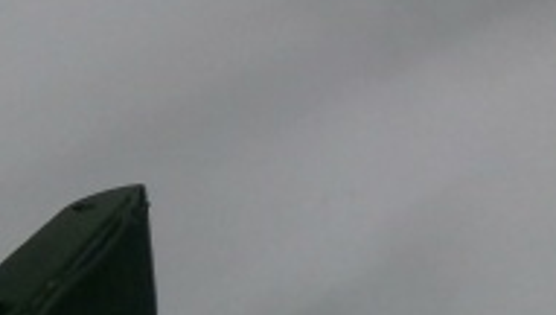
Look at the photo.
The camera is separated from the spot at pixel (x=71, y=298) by 7.1 centimeters.
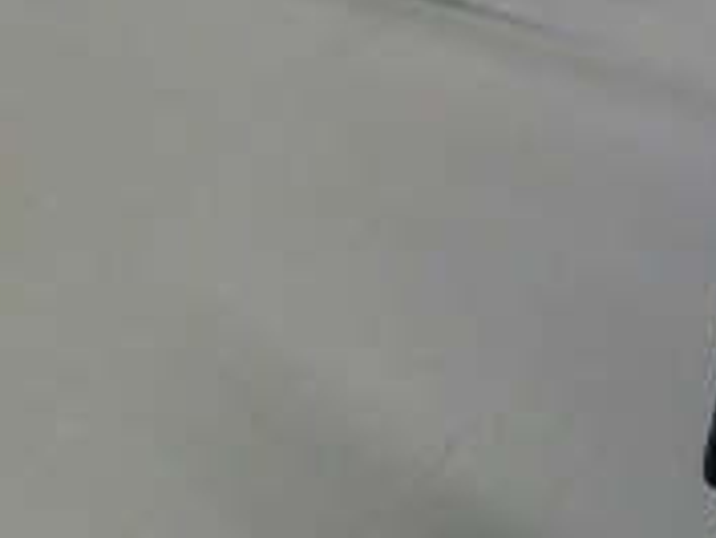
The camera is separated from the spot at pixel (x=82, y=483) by 15.8 centimeters.
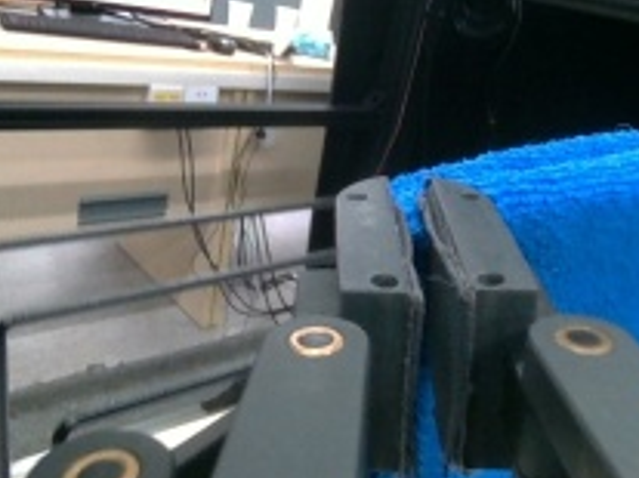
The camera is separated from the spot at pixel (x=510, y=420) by 7.9 centimeters.
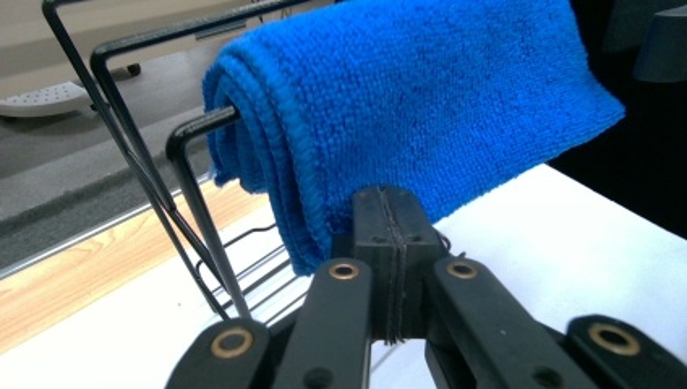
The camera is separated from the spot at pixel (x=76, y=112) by 147.2 centimeters.
